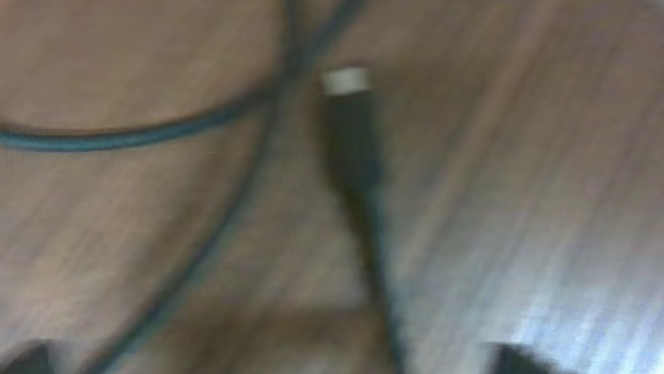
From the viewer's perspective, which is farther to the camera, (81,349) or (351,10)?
(351,10)

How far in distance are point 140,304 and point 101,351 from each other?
0.01m

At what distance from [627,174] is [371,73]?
7.1 cm

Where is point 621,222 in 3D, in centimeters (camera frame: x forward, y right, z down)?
(13.6, 7.3, 0.9)

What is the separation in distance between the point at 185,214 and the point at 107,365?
1.51 inches

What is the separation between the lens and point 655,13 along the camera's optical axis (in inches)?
5.77

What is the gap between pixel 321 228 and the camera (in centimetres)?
12.3

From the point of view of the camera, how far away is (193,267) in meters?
0.12

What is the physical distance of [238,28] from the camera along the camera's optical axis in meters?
0.13

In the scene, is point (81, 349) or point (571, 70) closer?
point (81, 349)

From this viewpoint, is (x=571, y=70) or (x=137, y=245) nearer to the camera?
(x=137, y=245)

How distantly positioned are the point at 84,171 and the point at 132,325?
0.04 meters

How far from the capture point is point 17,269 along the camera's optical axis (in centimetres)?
11.1

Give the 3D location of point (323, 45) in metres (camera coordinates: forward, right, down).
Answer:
(0.130, -0.002, -0.037)

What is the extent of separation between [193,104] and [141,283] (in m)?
0.04

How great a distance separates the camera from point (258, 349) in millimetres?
117

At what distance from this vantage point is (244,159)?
123 mm

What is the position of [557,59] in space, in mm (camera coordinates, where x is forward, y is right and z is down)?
(140, 60, -34)

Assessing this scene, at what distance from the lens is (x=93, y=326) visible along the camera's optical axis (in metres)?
0.11

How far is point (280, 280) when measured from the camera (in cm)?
12.0
